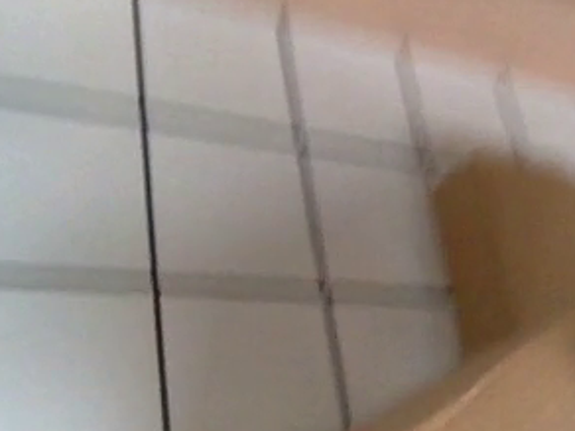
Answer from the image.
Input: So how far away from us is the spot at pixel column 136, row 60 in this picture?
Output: The camera is 0.451 m from the spot at pixel column 136, row 60.
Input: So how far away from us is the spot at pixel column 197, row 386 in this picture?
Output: The camera is 0.380 m from the spot at pixel column 197, row 386.
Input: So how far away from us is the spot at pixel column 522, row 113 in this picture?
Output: The camera is 0.610 m from the spot at pixel column 522, row 113.
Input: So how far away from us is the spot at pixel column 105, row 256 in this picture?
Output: The camera is 0.389 m from the spot at pixel column 105, row 256.
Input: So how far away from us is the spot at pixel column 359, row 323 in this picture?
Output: The camera is 0.443 m from the spot at pixel column 359, row 323.
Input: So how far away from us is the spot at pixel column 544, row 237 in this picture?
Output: The camera is 0.475 m from the spot at pixel column 544, row 237.
